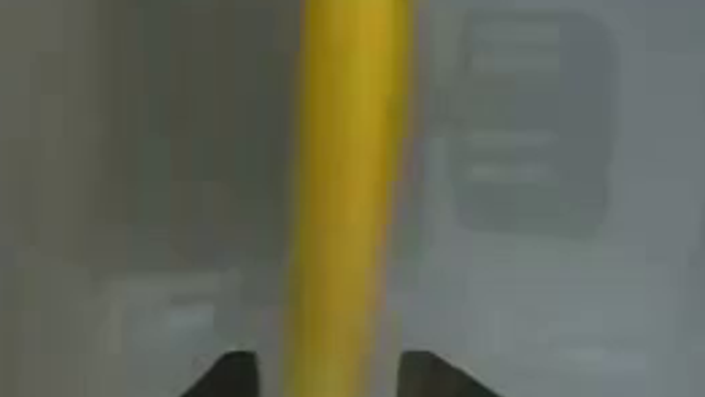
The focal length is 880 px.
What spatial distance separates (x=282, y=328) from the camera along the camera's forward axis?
134 mm

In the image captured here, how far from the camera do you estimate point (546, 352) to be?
5.59 inches

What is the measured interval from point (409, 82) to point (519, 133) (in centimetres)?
1.8

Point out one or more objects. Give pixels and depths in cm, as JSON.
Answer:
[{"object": "thin yellow marker", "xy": [336, 155], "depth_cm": 12.2}]

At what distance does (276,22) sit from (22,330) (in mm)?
60

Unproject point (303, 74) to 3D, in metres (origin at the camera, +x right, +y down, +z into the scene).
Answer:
(-0.007, -0.017, 0.122)

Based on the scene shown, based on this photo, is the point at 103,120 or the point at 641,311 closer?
the point at 103,120

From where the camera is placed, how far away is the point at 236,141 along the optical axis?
0.125 m

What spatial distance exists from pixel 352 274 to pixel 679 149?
51 mm

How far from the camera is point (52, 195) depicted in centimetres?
12.4

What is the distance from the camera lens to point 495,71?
128 mm

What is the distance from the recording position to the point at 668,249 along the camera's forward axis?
0.457 feet

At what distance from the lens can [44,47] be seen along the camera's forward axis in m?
0.118

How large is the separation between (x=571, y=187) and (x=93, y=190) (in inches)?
2.77

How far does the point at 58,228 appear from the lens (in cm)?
12.6

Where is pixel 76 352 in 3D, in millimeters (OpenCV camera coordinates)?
(-43, 24, 131)
